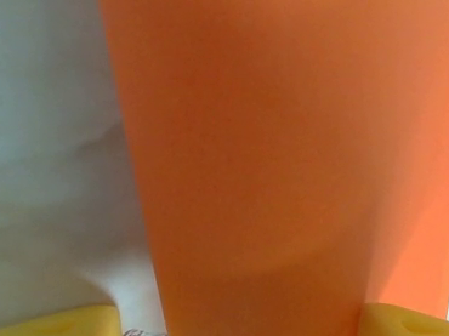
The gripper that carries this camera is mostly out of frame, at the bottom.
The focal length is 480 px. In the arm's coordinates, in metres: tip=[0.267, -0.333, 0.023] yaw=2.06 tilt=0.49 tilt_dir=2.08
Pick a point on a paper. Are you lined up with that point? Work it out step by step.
Paper: at (296, 97)
Where the gripper would land: (237, 323)
Gap right in the image ~ 0.010 m
Gap up in the image ~ 0.046 m
Image right, in the arm's axes = (cos(yaw), sin(yaw)) = (cos(2.06), sin(2.06)) = (-0.470, 0.883)
Image up, in the arm's axes = (-sin(yaw), cos(yaw)) = (-0.883, -0.470)
Move = gap right * image right + gap up * image up = 0.010 * (-0.470, 0.883) + 0.046 * (-0.883, -0.470) = (-0.045, -0.013) m
New position = tip + move = (0.267, -0.333) + (-0.045, -0.013) = (0.222, -0.346) m
Distance to move = sqrt((-0.045)**2 + (-0.013)**2) = 0.047 m
Lined up (within 0.02 m)? 0.047 >= 0.02, so no
